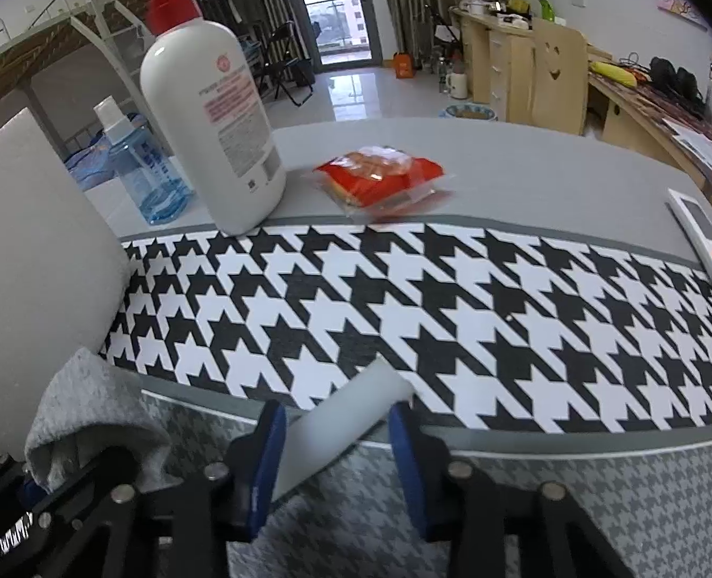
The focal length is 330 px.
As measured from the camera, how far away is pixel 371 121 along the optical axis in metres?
0.285

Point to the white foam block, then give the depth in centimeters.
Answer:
[341,427], 11.5 centimeters

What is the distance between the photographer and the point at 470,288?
0.504ft

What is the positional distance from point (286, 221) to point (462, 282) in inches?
4.62

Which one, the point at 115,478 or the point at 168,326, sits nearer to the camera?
the point at 115,478

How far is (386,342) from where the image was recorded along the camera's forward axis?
0.143 m

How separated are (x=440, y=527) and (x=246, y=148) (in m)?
0.203

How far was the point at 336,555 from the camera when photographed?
0.293 ft

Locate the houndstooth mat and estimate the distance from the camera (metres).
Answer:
[389, 305], 0.154 metres

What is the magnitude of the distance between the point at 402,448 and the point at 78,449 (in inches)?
4.69

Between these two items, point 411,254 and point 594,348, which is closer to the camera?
point 594,348

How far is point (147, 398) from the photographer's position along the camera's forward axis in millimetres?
142

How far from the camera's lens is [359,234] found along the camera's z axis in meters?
0.187

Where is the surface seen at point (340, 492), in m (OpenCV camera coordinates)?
(-0.005, 0.077, 0.105)

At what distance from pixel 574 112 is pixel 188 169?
864 mm

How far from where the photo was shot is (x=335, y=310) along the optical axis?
0.157 metres

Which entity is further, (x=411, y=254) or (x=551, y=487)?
(x=411, y=254)

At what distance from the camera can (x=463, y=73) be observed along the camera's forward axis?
77.13 inches

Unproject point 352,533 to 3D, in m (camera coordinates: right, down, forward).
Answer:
(0.000, 0.089, 0.094)
